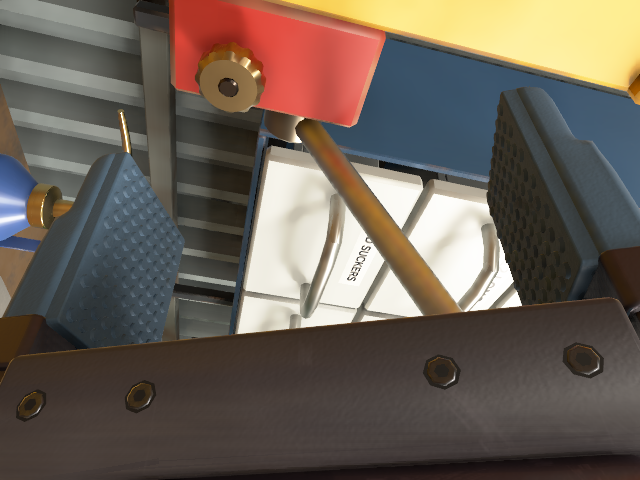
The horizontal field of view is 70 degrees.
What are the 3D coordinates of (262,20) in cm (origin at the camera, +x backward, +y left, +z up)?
(-18.8, 2.3, 9.0)

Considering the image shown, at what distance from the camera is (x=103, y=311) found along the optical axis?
0.103 meters

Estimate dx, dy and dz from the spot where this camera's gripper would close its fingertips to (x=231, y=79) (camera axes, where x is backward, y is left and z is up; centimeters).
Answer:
(-5.2, 3.4, 4.5)

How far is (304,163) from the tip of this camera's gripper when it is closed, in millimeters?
200

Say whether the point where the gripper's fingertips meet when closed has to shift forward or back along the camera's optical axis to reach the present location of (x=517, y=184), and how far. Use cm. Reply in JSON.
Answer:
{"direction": "back", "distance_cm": 2.6}

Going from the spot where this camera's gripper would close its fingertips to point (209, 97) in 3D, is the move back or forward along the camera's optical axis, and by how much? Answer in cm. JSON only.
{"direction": "forward", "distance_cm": 5.9}

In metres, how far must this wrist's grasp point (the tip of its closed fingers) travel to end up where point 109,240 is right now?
0.057

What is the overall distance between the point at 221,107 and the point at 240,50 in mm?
24

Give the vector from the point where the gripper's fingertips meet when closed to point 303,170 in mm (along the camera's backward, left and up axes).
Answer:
(-198, 11, 32)

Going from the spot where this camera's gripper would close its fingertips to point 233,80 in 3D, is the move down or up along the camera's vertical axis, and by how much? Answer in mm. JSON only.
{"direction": "up", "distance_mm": 45}

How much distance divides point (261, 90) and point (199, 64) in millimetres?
26

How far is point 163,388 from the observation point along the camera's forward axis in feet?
0.221

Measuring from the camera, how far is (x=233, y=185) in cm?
69.2

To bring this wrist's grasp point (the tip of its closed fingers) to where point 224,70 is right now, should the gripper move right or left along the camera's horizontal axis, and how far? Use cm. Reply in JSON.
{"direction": "left", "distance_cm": 3.7}

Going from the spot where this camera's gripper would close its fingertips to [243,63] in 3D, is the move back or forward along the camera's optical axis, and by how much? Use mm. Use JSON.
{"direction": "forward", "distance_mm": 48}

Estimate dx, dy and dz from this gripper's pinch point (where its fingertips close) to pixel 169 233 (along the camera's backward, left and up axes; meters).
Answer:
(-0.008, 0.045, -0.016)

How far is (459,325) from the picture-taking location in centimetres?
6.5

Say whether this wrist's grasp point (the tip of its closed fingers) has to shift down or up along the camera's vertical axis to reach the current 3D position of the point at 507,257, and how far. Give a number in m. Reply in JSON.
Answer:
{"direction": "down", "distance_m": 0.022}

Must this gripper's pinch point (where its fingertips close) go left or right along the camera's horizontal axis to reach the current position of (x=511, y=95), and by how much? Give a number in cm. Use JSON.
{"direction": "right", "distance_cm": 4.5}
